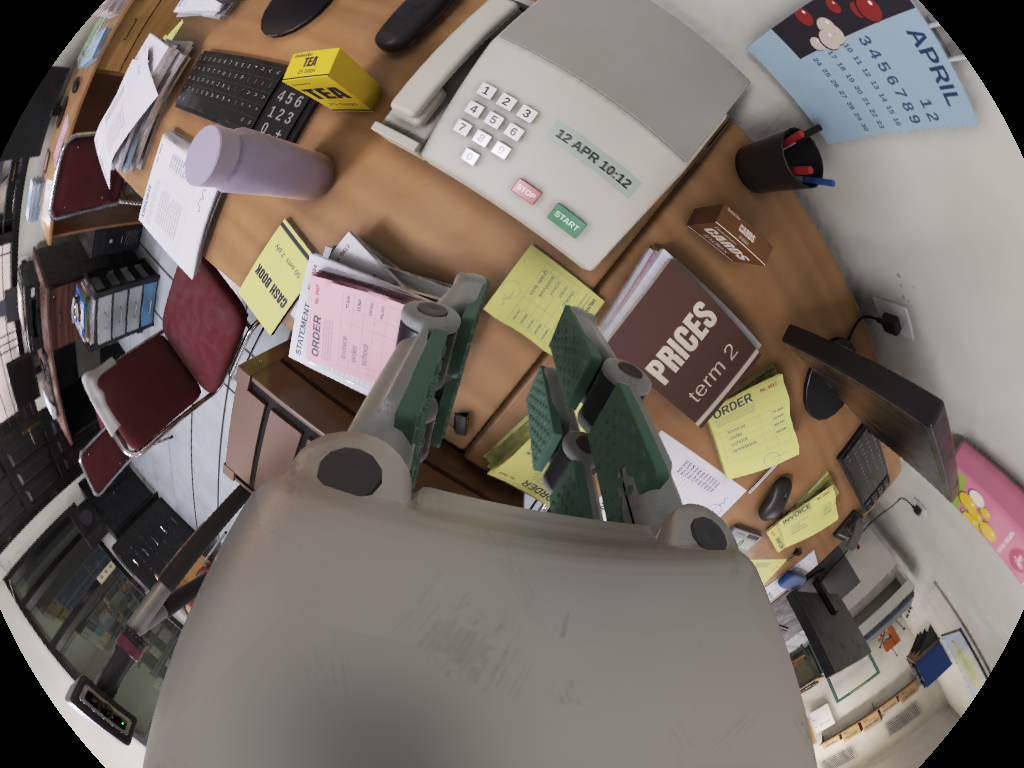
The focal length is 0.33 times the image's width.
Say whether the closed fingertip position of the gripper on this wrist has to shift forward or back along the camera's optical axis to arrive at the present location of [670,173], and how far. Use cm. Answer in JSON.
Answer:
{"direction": "forward", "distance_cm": 14.5}

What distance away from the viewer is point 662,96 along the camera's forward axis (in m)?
0.23

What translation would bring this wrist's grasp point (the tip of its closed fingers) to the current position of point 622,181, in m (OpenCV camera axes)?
(0.116, -0.203, 0.165)

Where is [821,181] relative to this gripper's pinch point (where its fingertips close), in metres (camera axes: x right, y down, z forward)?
(0.364, -0.230, 0.094)

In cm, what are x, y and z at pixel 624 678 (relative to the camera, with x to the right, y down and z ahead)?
(1.1, 2.9, 2.3)

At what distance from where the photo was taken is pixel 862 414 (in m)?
0.36

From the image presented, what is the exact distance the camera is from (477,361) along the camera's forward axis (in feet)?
1.52

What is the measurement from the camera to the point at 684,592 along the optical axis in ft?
0.11

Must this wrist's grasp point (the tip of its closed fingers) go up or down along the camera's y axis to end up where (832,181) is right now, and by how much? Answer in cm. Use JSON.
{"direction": "up", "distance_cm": 22.4}

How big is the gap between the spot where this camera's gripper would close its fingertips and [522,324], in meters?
0.28

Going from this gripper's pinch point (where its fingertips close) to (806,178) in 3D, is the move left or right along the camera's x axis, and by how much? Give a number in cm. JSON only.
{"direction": "right", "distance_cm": 36.3}

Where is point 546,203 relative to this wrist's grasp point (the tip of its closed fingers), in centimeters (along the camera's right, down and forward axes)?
(3.9, -18.9, 20.2)

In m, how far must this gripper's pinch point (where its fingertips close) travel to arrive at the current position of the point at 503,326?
0.32

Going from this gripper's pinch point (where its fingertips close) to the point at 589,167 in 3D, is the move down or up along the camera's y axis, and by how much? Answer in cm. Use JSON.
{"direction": "up", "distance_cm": 21.7}

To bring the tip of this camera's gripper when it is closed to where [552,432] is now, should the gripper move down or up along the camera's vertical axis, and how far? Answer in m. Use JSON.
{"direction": "down", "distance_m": 0.024}

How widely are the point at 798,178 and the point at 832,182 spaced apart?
5.8 centimetres

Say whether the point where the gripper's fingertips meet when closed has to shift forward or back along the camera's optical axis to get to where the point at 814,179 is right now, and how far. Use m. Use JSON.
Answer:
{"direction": "forward", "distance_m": 0.103}

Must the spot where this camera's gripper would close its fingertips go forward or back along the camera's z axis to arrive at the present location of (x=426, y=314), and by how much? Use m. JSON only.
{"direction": "back", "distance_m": 0.048}
